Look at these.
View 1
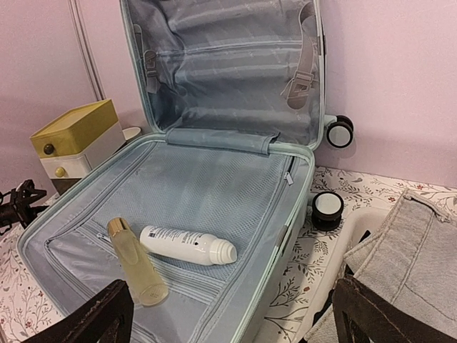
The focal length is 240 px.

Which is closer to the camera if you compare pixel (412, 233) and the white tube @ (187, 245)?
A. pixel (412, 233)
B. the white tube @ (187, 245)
A.
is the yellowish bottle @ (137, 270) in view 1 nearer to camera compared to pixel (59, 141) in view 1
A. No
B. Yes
B.
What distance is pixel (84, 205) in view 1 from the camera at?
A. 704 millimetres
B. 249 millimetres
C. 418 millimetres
C.
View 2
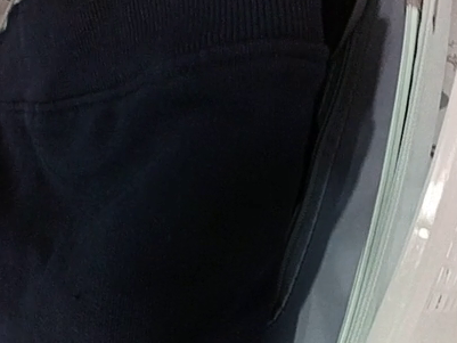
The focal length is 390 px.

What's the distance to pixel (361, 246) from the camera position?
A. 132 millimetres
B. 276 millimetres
A.
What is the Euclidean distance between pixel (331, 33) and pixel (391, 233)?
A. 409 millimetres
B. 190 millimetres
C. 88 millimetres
C.
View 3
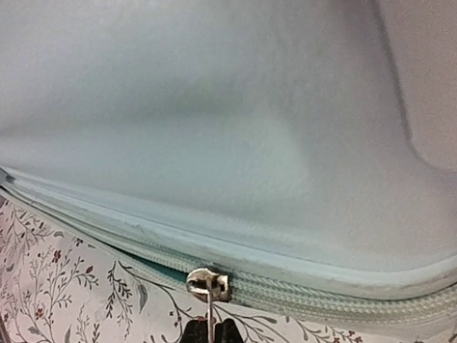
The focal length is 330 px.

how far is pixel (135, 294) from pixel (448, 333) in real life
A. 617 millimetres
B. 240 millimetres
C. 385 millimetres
B.
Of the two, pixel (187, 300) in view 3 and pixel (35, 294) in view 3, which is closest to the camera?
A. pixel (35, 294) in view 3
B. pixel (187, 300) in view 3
B.
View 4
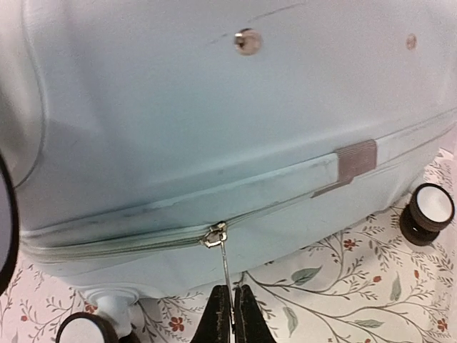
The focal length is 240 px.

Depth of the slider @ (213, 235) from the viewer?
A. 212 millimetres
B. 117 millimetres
B.
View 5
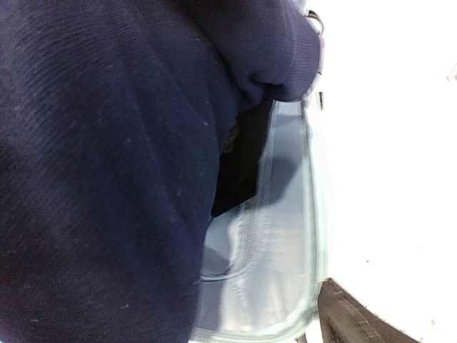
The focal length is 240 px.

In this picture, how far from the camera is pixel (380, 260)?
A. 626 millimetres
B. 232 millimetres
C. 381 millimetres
B.
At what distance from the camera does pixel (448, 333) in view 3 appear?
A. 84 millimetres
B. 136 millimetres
B.
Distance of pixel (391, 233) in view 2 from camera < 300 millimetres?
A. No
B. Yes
B.
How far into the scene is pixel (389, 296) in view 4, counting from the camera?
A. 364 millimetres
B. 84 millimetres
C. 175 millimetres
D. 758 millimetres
C.
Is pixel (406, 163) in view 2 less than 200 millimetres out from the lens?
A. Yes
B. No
A.
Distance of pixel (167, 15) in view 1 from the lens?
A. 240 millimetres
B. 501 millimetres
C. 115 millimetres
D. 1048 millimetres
B.
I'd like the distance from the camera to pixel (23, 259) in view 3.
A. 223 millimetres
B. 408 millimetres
B.
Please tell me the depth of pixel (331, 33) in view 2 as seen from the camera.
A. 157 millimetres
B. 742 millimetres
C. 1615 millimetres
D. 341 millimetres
A.
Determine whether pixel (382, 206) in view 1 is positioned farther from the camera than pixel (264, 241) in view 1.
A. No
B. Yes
B.
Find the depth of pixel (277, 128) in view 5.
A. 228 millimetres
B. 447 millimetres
A.
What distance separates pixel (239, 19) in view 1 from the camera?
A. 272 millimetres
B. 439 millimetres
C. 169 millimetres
B.
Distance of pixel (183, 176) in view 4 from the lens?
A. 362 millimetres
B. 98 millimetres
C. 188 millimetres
B.
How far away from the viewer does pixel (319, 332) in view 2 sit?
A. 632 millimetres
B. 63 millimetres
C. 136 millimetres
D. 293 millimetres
C.
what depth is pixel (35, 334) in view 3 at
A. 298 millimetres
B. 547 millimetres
A.
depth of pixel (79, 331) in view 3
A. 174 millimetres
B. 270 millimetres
B.
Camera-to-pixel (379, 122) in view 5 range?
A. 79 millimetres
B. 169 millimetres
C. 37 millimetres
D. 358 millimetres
D.
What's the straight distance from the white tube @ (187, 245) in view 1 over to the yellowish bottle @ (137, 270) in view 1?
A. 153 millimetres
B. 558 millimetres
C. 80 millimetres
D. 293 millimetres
C.
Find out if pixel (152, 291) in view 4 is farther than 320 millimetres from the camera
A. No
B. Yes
A.
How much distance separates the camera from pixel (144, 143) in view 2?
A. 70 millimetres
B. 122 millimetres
B.
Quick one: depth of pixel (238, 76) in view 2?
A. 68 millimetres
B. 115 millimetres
B.
